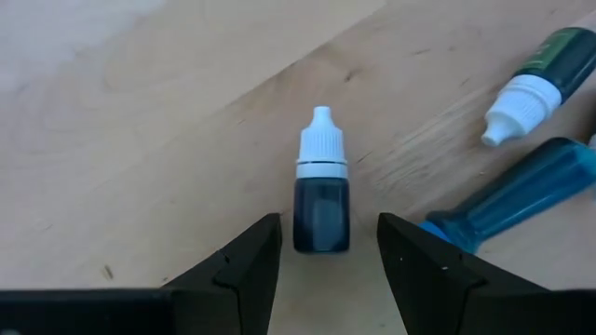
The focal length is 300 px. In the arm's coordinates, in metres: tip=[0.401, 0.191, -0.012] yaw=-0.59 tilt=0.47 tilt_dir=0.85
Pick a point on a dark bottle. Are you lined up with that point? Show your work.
Dark bottle: at (321, 189)
Spot straight below the gripper: (328, 223)
Offset right in the image ≈ -0.004 m
Offset up in the image ≈ 0.012 m
Image right, in the arm's axes = (cos(yaw), sin(yaw)) = (cos(-0.59), sin(-0.59)) = (0.831, -0.556)
Image up, in the arm's axes = (-sin(yaw), cos(yaw)) = (0.556, 0.831)
Move = offset right * image right + offset up * image up = -0.004 * (0.831, -0.556) + 0.012 * (0.556, 0.831) = (0.003, 0.012) m
Goal = tip + move = (0.401, 0.191) + (0.003, 0.012) = (0.404, 0.203) m
Length of the move = sqrt(0.003^2 + 0.012^2) = 0.012 m
Lined up (within 0.02 m)? 0.012 < 0.02, so yes
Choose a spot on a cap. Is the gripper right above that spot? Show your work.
Cap: at (526, 103)
Spot straight below the gripper: (328, 223)
Offset right in the image ≈ 0.062 m
Offset up in the image ≈ 0.038 m
Image right, in the arm's axes = (cos(yaw), sin(yaw)) = (cos(-0.59), sin(-0.59)) = (0.831, -0.556)
Image up, in the arm's axes = (-sin(yaw), cos(yaw)) = (0.556, 0.831)
Move = offset right * image right + offset up * image up = 0.062 * (0.831, -0.556) + 0.038 * (0.556, 0.831) = (0.073, -0.003) m
Goal = tip + move = (0.401, 0.191) + (0.073, -0.003) = (0.474, 0.188) m
Length of the move = sqrt(0.073^2 + (-0.003)^2) = 0.073 m
Lined up (within 0.02 m)? 0.073 >= 0.02, so no
